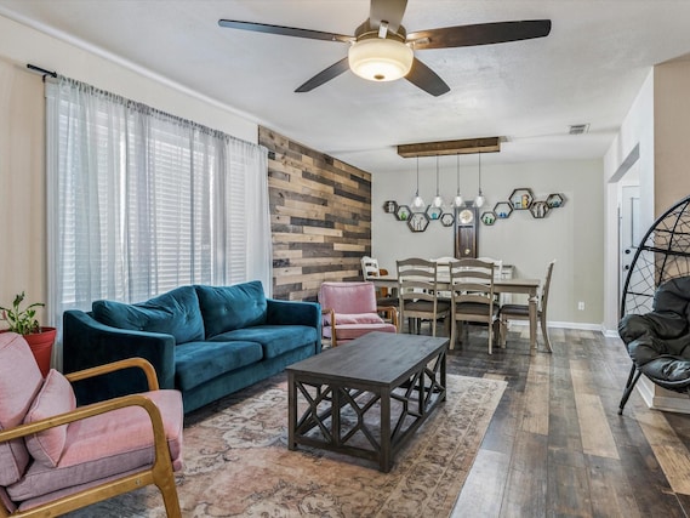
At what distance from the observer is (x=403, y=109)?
4.26 m

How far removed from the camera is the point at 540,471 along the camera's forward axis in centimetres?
225

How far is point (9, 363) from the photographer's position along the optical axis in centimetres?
160

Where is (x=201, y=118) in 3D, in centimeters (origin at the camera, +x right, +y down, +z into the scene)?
(-133, -131, 407)

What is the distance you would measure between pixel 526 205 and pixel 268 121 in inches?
163

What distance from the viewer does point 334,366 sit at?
2548mm

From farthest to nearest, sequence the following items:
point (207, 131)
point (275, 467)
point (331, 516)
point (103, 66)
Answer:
point (207, 131) → point (103, 66) → point (275, 467) → point (331, 516)

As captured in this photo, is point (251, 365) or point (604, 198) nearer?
point (251, 365)

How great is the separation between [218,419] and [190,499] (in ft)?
3.21

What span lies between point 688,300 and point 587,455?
4.67ft

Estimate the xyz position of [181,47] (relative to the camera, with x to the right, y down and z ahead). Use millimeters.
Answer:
(-1122, -1446, 2997)

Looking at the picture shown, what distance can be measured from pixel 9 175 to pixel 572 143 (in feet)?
18.9

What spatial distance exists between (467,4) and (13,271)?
10.2 ft

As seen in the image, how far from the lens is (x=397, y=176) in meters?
7.55

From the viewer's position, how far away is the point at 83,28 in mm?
2745

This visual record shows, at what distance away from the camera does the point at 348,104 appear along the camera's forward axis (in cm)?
413

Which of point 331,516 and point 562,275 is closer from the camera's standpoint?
point 331,516

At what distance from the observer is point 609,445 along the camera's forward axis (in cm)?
256

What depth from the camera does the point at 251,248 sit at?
4.62 metres

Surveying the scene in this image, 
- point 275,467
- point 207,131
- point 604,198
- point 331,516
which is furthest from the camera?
point 604,198

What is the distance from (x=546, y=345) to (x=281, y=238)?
3240 mm

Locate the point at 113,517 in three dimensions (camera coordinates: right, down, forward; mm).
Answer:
(-980, 1092, 1848)

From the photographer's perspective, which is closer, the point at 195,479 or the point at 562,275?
the point at 195,479
